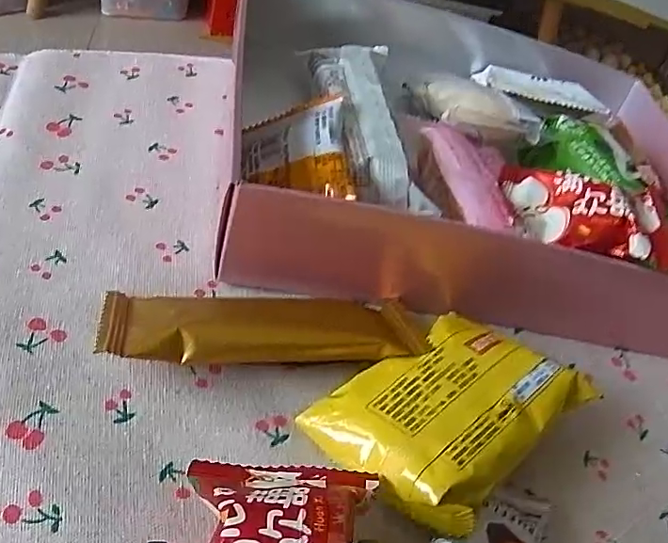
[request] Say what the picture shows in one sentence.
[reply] The picture shows colourful packaged snacks in and around an open pink box on a cherry-print tablecloth.
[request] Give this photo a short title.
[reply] Wrapped snacks and a pink box
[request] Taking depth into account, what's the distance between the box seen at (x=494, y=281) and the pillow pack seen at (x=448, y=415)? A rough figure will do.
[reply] 73 millimetres
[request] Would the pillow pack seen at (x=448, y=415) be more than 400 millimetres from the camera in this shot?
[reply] no
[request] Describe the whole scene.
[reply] An open pink box holding assorted wrapped snacks sits on a table covered with a pale, cherry-patterned cloth. In front of it lie a long gold-brown wrapper, a shiny yellow packet and a red packet with white lettering. Part of a floor and some stored items are visible in the background.
